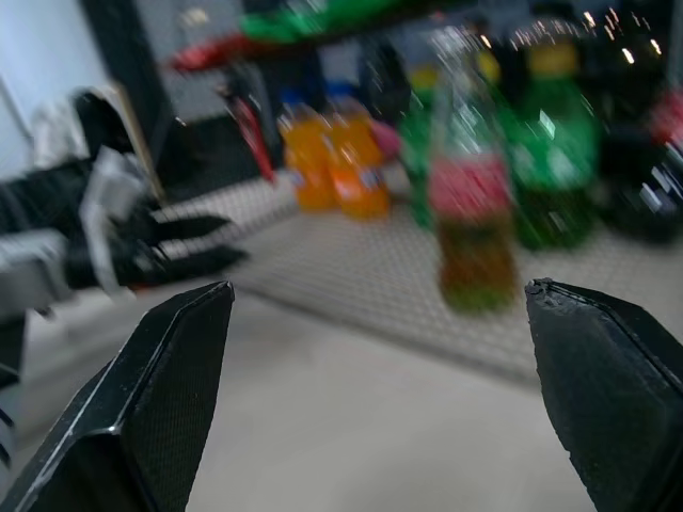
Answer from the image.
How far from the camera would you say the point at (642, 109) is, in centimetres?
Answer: I'd say 31.0 centimetres.
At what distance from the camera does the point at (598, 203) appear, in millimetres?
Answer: Maybe 326 millimetres.
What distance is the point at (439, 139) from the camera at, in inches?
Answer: I'd estimate 10.4 inches.
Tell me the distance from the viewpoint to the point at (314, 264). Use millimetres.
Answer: The depth is 418 millimetres.
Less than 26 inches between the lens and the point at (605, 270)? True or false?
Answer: True.
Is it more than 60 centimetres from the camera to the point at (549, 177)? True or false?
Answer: False.
